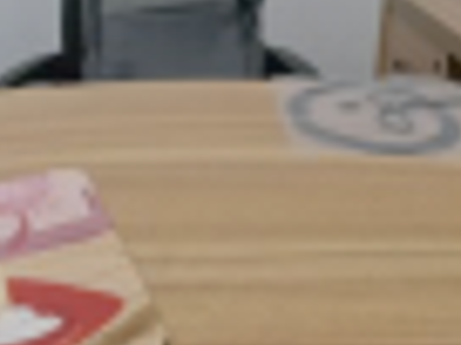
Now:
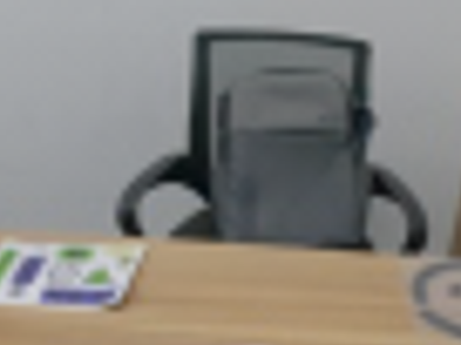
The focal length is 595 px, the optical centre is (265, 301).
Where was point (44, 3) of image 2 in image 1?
out of view
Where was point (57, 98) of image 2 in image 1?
out of view
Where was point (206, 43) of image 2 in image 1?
out of view
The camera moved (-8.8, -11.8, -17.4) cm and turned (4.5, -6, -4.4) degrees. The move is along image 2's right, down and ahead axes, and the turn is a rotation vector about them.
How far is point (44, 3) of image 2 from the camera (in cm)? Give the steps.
Match in image 1: out of view, so can't triangulate
Estimated depth ≈ 159.3 cm
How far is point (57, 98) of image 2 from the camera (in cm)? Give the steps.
Match in image 1: out of view, so can't triangulate
Estimated depth ≈ 176.9 cm
